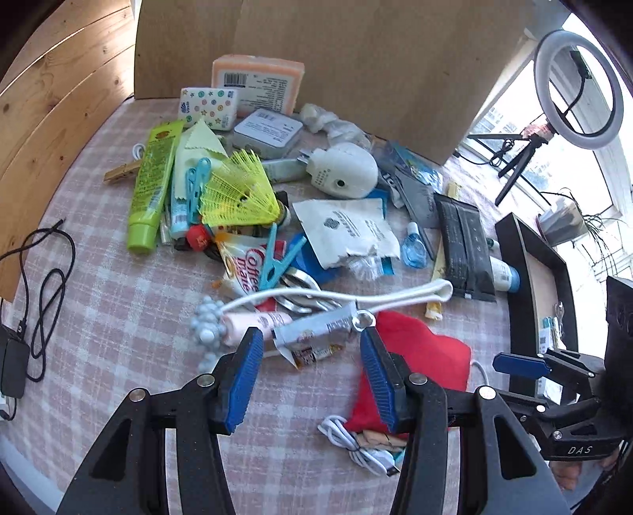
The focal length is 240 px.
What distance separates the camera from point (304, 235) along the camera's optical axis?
0.21 meters

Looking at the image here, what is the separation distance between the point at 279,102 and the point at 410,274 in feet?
0.85

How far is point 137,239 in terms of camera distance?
6.33 inches

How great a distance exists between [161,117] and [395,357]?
38.3 centimetres

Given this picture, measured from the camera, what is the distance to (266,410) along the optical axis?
0.16 meters

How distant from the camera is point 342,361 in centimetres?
19.4

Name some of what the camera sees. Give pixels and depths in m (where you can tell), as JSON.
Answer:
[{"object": "red cloth", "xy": [423, 357], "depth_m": 0.170}, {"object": "white cable", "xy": [353, 445]}, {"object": "pink tube", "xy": [257, 322]}, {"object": "cardboard wall", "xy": [356, 60], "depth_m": 0.230}, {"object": "silver tube", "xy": [317, 327], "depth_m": 0.157}, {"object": "beaded massager", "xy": [206, 329], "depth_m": 0.127}]

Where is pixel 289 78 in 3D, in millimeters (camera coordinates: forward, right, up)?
(222, -28, 219)

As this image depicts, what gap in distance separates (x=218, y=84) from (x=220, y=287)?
24.8 cm

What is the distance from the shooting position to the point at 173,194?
0.18 metres

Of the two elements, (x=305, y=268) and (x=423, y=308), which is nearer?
(x=305, y=268)

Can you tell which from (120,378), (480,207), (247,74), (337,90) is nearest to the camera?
(120,378)

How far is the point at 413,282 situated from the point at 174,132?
0.983ft

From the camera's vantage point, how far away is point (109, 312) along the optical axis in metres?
0.15

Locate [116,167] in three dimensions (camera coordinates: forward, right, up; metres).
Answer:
(0.202, -0.234, 0.118)

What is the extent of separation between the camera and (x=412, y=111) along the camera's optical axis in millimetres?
285

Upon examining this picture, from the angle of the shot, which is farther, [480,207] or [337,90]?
[480,207]

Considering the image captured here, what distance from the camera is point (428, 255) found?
26.2 centimetres
